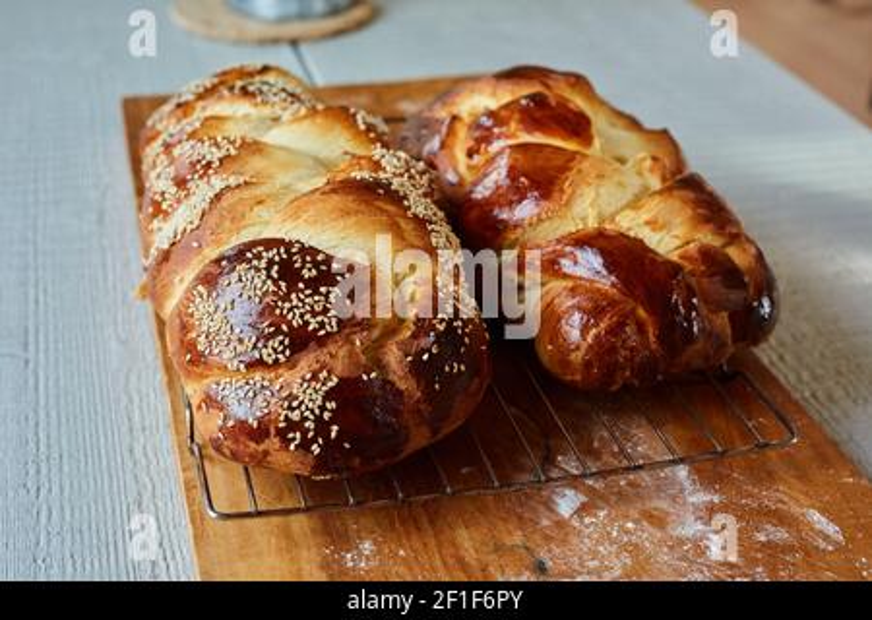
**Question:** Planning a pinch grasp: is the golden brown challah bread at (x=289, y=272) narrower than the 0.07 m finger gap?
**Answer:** No

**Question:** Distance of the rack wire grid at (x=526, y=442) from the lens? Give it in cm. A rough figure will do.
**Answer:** 79

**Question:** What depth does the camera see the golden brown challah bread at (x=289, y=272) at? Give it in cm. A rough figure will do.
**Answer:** 75

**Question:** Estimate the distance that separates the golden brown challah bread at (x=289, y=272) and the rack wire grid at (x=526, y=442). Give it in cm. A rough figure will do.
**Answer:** 14

